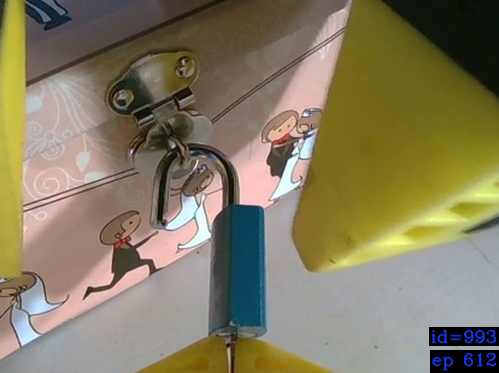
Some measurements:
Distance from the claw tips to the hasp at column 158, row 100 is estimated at 6 cm.
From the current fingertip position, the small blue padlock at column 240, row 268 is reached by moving 0 cm to the right, 2 cm up and 0 cm forward.
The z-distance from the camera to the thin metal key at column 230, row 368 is 8 cm.
